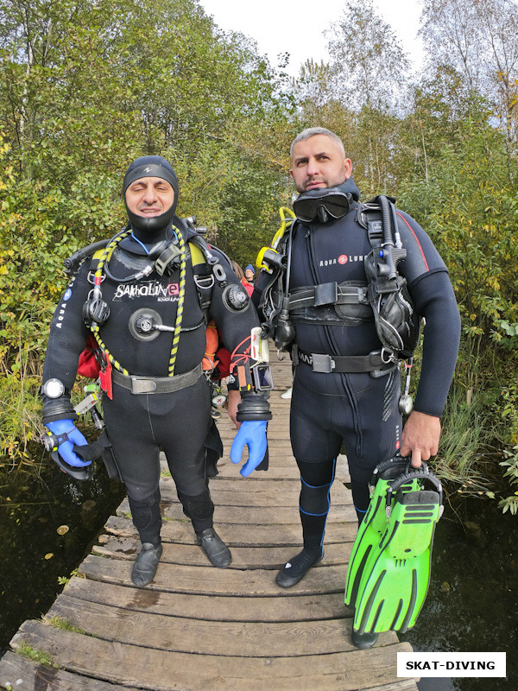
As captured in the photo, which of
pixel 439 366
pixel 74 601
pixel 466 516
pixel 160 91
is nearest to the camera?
pixel 439 366

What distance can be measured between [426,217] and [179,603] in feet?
17.6

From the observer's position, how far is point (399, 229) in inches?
71.5

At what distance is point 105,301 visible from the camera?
1976 millimetres

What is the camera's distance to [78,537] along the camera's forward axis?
12.3 ft

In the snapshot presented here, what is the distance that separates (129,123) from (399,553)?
631cm

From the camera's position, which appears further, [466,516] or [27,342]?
[27,342]

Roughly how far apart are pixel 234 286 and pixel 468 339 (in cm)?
358

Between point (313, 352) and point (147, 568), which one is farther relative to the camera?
point (147, 568)

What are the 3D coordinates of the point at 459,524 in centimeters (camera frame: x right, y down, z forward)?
(179, 160, 383)

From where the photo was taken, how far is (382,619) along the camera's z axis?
1808mm

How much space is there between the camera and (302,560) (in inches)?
95.9

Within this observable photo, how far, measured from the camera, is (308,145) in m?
1.91

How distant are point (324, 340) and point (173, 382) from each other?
29.0 inches

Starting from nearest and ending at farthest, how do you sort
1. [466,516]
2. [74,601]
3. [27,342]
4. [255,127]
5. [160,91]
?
[74,601] < [466,516] < [27,342] < [160,91] < [255,127]

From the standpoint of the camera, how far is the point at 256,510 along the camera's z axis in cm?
312

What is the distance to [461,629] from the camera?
289 cm

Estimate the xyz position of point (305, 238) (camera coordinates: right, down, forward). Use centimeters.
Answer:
(22, -50, 200)

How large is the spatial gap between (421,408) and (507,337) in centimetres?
340

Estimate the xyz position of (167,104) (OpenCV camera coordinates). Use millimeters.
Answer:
(-2284, -5994, 10672)

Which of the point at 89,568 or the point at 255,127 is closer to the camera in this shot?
the point at 89,568

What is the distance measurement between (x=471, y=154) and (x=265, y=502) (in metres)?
4.27

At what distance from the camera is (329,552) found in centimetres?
265
